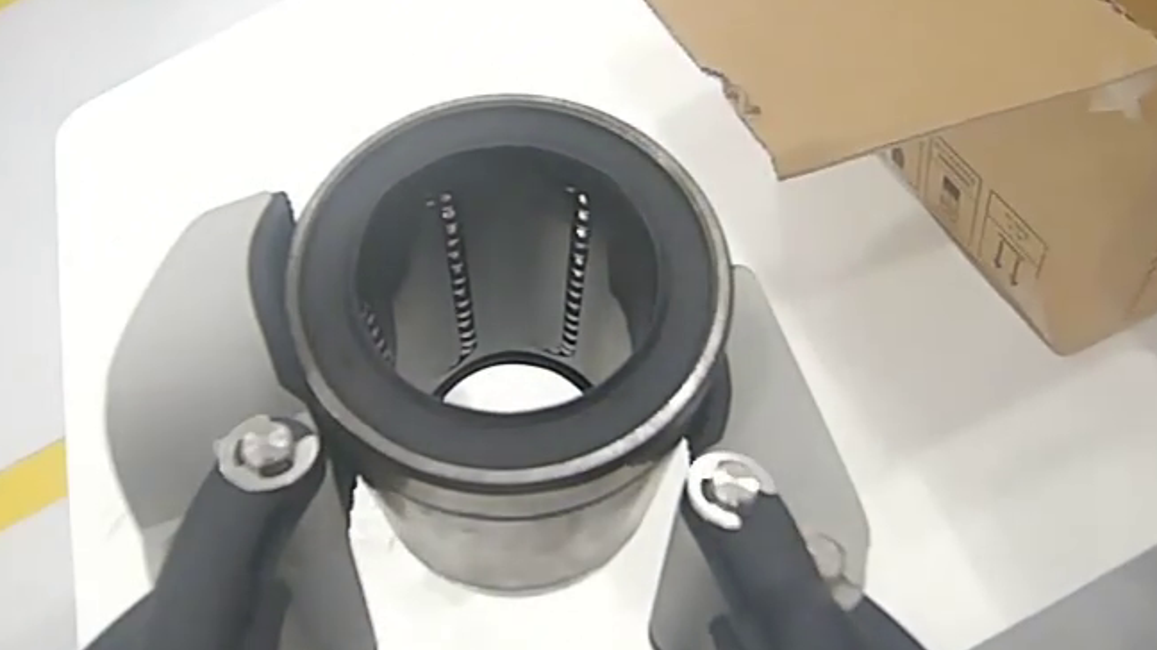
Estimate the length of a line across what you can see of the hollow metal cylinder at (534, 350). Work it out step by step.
Physical size ≈ 5.2 cm
Endpoints: (301, 221), (684, 433)
Size in pixels = √((684 - 301)² + (433 - 221)²) = 438 px
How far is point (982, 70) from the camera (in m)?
0.22
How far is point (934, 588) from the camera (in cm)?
31.2
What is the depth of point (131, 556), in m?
0.41
